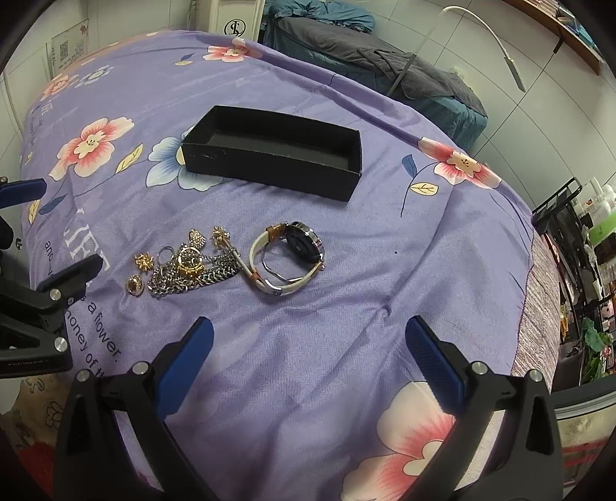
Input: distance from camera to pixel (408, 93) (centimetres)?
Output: 64 cm from the camera.
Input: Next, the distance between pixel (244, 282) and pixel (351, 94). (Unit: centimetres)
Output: 43 cm
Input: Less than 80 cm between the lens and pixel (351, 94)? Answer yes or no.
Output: Yes
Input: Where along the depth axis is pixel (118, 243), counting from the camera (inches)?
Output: Its depth is about 7 in.
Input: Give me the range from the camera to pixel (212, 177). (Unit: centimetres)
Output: 25 cm.
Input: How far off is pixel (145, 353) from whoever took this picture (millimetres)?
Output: Looks like 142 mm.
